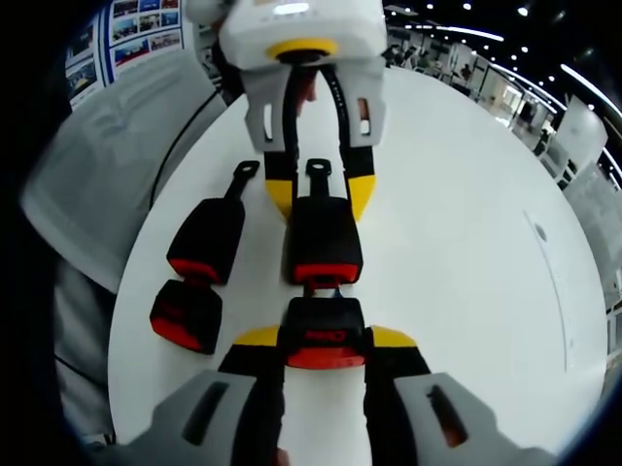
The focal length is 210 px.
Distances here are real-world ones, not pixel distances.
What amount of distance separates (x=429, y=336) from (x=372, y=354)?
86 millimetres

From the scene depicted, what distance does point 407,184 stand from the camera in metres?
0.227

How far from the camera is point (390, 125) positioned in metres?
0.322

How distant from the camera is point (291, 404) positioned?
105 mm

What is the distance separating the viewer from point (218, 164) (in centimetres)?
23.9

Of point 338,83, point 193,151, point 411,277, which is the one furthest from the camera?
point 193,151

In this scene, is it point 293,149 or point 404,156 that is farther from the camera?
point 404,156

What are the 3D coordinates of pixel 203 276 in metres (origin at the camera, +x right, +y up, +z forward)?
(-0.085, -0.028, 0.136)

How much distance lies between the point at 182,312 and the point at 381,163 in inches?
10.48

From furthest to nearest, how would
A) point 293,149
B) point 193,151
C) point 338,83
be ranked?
1. point 193,151
2. point 293,149
3. point 338,83

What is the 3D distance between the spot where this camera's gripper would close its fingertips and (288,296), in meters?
0.040

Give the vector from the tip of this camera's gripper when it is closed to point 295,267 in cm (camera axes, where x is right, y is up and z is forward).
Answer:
(-1.8, 4.3, 1.0)

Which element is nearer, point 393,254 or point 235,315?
point 235,315

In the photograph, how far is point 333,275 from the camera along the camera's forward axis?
142mm

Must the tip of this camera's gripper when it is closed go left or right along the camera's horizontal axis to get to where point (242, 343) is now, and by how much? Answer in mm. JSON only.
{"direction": "left", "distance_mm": 39}

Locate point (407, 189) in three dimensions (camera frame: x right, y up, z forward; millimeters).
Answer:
(106, 58, 222)

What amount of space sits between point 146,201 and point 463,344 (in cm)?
39.2

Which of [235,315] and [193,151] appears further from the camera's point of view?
[193,151]

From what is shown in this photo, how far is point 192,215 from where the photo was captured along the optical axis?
0.154 m

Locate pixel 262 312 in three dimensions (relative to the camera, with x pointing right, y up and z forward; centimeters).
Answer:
(-4.0, -5.4, 14.2)

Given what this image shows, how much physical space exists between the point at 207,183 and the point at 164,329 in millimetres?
175

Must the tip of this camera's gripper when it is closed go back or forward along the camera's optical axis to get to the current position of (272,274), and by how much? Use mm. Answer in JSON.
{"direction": "forward", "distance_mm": 34}

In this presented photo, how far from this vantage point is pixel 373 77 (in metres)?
0.094

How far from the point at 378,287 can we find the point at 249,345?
0.357ft

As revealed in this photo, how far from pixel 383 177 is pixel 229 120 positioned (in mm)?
302

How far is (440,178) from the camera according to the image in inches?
9.54

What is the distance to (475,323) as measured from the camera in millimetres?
134
